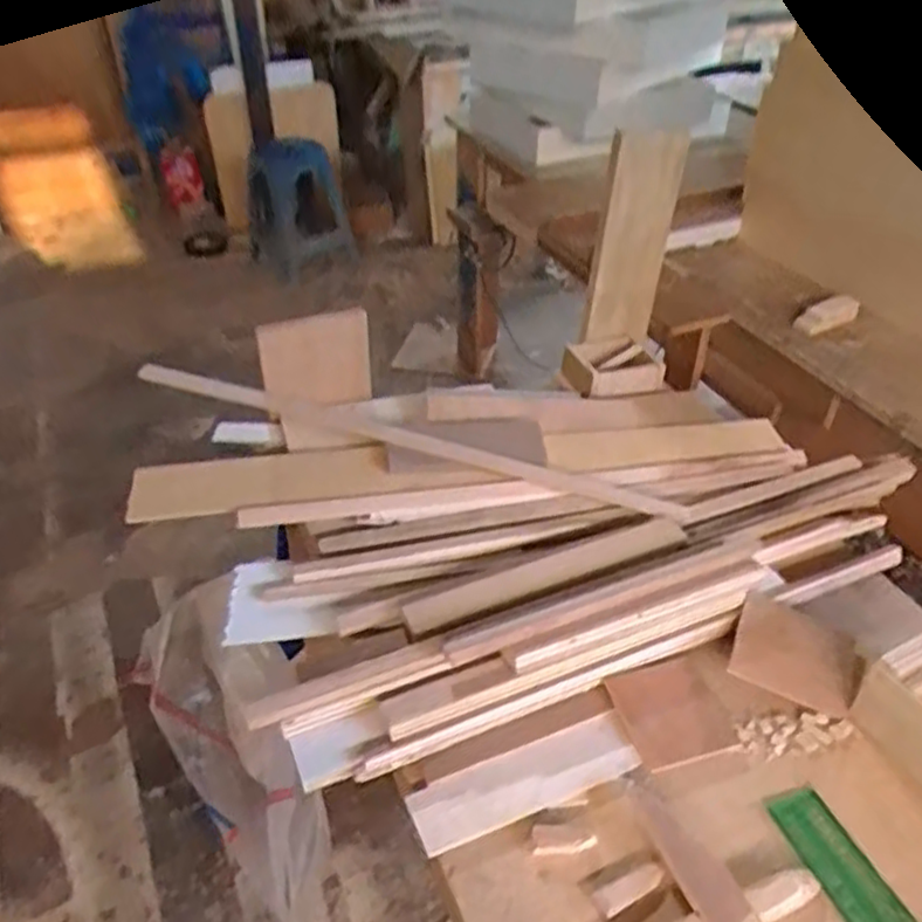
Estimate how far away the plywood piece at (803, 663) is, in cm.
70.4
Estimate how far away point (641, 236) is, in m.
0.963
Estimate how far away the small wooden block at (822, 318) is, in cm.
116.9
